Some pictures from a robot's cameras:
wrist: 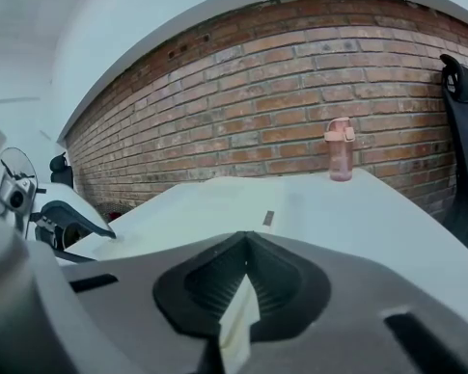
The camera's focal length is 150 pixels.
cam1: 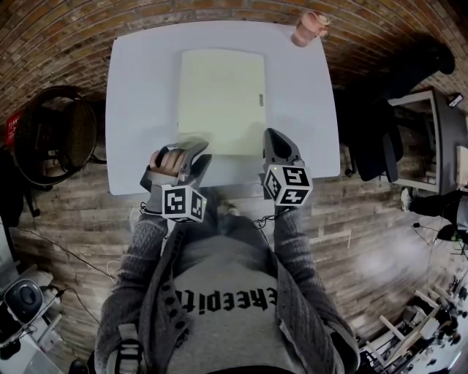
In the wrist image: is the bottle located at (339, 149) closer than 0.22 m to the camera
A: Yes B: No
B
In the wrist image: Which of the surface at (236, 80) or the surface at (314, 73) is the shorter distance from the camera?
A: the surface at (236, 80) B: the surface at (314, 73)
B
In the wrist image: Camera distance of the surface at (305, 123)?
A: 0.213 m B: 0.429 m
B
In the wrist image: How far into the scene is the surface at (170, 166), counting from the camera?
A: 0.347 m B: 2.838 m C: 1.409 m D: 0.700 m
D
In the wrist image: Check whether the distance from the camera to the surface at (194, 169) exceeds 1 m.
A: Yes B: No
B
